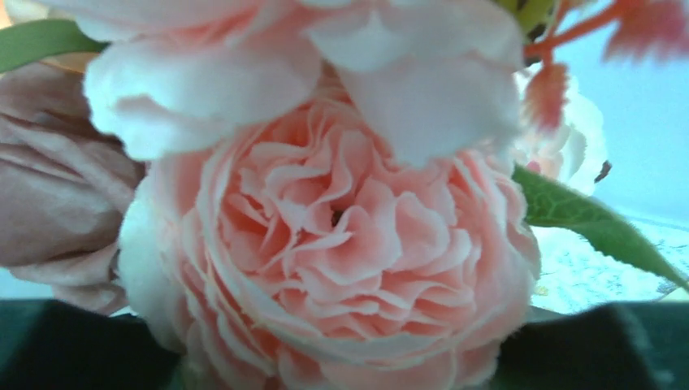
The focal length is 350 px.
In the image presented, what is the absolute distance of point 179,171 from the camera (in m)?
0.063

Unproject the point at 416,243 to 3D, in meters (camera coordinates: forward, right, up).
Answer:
(0.063, 0.013, -0.008)

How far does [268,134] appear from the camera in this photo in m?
0.064

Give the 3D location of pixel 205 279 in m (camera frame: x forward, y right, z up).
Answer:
(0.063, -0.025, -0.015)

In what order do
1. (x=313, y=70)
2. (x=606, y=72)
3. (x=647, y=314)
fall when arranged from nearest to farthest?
(x=647, y=314)
(x=313, y=70)
(x=606, y=72)

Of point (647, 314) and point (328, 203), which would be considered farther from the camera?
point (328, 203)

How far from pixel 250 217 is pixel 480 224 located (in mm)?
43

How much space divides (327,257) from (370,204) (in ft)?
0.040

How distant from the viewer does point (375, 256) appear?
6.1 centimetres

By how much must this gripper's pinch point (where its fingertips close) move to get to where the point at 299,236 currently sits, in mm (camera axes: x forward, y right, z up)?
(-87, -6, 12)

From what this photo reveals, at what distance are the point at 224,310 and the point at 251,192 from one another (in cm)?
2.2

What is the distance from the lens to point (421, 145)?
0.062 meters

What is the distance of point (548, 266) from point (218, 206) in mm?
598

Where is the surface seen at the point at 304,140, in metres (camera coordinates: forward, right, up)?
(0.064, -0.008, 0.011)

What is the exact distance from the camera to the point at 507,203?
0.067 meters

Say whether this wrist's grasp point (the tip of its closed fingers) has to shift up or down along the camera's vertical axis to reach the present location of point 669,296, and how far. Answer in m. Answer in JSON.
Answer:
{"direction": "down", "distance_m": 0.122}

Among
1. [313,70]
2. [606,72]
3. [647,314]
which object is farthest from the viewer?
[606,72]

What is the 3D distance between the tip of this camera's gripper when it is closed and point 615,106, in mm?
549

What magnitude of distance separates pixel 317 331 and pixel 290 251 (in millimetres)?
14

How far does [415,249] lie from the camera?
0.206 feet

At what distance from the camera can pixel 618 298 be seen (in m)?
0.501

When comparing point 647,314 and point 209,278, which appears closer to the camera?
point 647,314

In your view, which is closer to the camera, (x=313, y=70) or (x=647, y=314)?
(x=647, y=314)

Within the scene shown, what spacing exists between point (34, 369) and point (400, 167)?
0.054 m

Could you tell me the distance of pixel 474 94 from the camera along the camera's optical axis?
0.061 metres

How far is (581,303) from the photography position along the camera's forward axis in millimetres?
498

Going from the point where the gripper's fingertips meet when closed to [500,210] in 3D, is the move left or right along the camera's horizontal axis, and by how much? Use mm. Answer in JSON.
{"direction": "right", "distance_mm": 32}
